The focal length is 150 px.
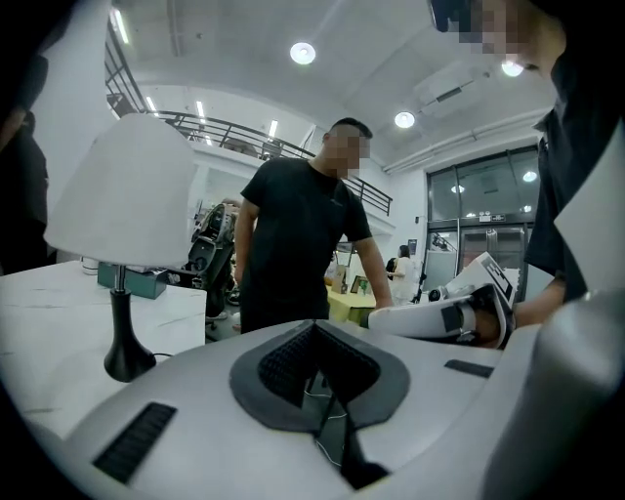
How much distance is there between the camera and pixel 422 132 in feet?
9.675

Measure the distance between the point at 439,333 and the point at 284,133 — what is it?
245.40 inches

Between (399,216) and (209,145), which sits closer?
(209,145)

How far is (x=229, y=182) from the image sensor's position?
2926 millimetres

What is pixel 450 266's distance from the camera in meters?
2.884

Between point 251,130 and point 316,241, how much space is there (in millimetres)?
3774

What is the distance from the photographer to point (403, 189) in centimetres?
426.6

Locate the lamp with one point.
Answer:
(127,194)

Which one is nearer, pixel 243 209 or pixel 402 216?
pixel 243 209

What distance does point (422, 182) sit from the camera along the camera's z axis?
369.8cm

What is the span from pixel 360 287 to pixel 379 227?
10.831 ft

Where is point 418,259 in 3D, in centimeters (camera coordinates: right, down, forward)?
(283.5, 27.3, 348.3)

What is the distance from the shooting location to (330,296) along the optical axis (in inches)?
46.40

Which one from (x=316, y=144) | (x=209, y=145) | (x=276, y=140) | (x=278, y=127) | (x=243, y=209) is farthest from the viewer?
(x=278, y=127)

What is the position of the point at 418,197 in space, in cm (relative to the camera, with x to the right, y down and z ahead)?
(318.2, -155.6, 378.1)

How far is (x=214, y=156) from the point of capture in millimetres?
2334

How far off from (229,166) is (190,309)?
3076mm

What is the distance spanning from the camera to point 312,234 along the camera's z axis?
54.1 cm
